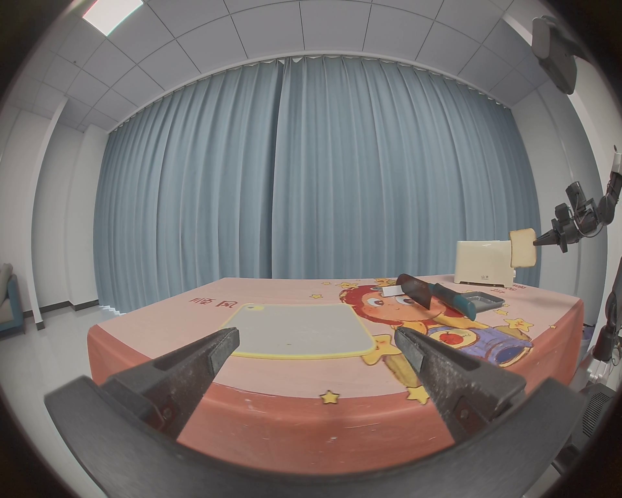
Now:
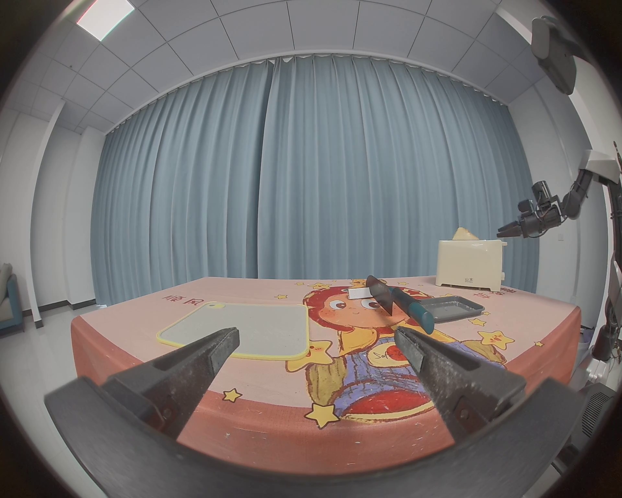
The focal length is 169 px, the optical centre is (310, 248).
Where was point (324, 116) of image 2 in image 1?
[336, 117]
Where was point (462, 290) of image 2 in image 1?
[479, 286]
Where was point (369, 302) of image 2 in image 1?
[403, 299]
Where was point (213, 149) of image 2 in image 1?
[223, 149]
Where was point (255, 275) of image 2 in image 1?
[270, 275]
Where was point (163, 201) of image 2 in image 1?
[171, 201]
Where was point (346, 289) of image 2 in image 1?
[375, 287]
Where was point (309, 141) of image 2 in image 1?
[322, 142]
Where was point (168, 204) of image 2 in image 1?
[176, 203]
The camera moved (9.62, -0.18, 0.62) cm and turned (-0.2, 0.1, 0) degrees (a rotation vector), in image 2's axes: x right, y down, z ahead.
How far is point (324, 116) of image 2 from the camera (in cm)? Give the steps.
Match in image 1: (336, 117)
Lens distortion: too large to triangulate
Depth ≈ 114.1 cm
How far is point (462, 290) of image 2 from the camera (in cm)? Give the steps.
Match in image 1: (479, 286)
Lens distortion: too large to triangulate
Depth ≈ 40.1 cm
